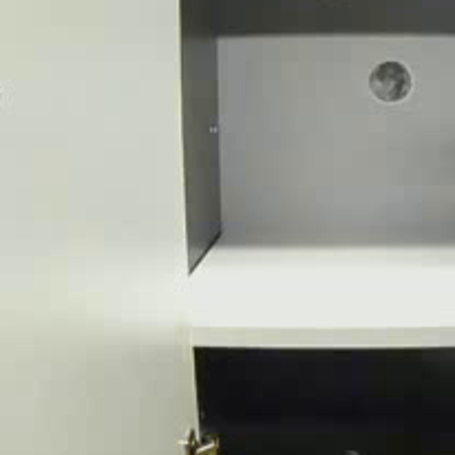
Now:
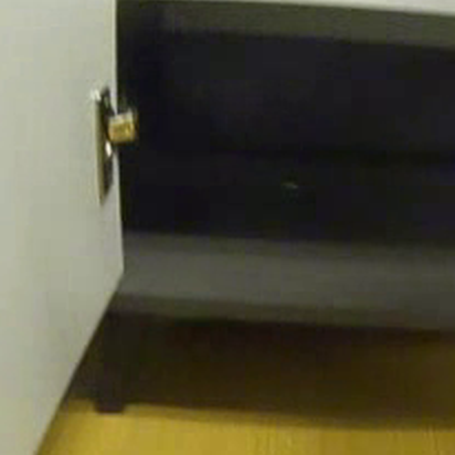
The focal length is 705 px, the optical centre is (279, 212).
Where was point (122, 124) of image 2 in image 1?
[206, 451]
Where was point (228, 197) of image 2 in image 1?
out of view
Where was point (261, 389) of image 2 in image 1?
out of view
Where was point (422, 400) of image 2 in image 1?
out of view
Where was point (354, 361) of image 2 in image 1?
out of view
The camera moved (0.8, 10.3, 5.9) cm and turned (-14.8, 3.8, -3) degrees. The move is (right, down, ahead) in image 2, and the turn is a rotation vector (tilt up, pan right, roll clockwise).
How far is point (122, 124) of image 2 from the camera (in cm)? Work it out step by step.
Same point in image 1: (206, 451)
Lens distortion: too large to triangulate
Depth ≈ 37.7 cm
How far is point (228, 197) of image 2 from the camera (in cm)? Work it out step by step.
Same point in image 1: out of view, so can't triangulate
Depth ≈ 54.4 cm
